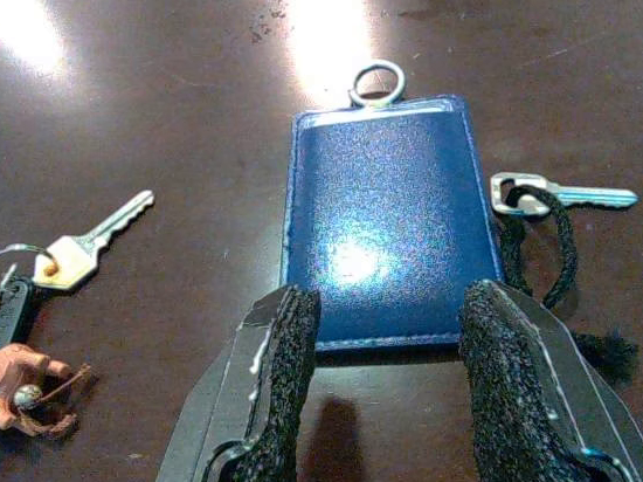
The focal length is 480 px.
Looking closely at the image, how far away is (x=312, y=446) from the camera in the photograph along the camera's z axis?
130mm

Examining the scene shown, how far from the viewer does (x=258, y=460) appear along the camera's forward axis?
67 millimetres

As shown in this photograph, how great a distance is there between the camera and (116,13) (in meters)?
0.269

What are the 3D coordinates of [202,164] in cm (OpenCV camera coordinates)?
(-4.8, -3.1, 19.3)

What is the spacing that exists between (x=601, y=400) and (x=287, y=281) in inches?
3.95

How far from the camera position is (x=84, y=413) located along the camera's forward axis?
0.146 metres

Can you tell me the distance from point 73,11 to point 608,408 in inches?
12.69

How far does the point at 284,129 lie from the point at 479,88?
81mm

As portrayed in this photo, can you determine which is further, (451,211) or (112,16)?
(112,16)

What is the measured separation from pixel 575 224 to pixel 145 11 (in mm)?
246

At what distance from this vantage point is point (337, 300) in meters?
0.145

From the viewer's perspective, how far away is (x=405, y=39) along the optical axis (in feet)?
0.710

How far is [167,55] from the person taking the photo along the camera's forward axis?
9.42 inches

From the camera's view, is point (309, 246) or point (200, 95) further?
point (200, 95)

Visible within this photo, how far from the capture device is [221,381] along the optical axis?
0.246 ft

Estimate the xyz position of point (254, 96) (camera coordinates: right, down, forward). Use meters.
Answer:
(-0.030, -0.064, 0.211)

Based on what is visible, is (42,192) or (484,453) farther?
(42,192)

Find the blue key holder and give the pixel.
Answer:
[380,221]
